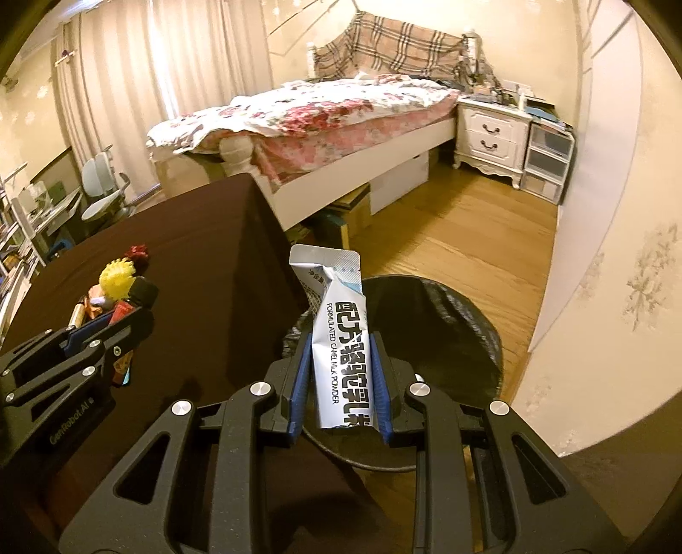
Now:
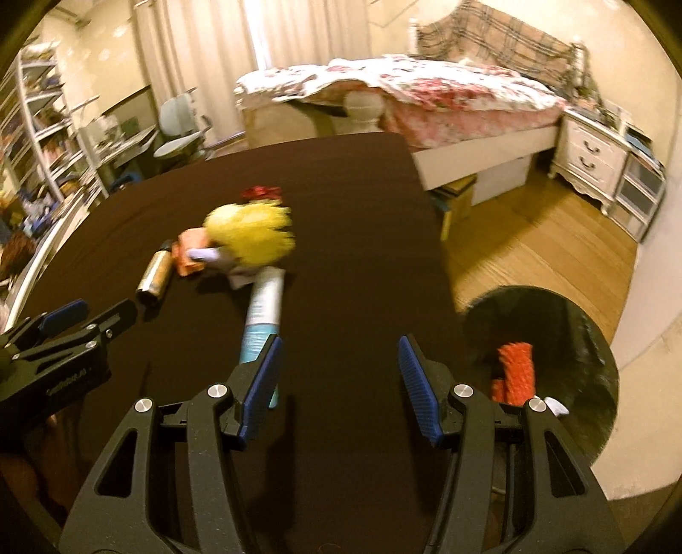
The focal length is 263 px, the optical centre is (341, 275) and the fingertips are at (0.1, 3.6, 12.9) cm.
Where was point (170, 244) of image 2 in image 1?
[83, 298]
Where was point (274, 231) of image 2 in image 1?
[127, 277]
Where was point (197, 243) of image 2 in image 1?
[99, 294]
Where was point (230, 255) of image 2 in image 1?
[109, 298]
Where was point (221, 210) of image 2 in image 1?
[105, 269]
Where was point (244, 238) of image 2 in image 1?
[111, 285]
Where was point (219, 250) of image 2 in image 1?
[105, 296]
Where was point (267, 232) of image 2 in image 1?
[122, 279]
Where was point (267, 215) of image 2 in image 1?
[122, 268]
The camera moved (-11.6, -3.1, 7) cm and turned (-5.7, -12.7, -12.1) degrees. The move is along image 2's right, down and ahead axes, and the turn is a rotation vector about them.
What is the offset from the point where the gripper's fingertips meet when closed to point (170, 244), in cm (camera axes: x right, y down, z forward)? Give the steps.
In image 1: (83, 298)
Lens distortion: too large to triangulate
Estimated depth ≈ 21.1 cm
Right of the camera ≈ -16.3 cm
Down from the camera ≈ -3.0 cm
From the fingertips = (right, down, depth) - fingertips = (-16.3, -3.0, 21.1) - (0.1, 3.6, 12.9) = (-16.4, -6.6, 8.2) cm
Would closing now pinch that exact spot? no
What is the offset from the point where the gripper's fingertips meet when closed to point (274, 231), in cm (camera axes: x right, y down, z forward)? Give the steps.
In image 1: (127, 277)
Lens distortion: too large to triangulate
Estimated depth ≈ 16.6 cm
Right of the camera ≈ -4.4 cm
Down from the camera ≈ -2.9 cm
From the fingertips = (right, down, depth) - fingertips = (-4.4, -2.9, 16.6) - (0.1, 3.6, 12.9) = (-4.5, -6.5, 3.7) cm
Would closing now pinch that exact spot? no
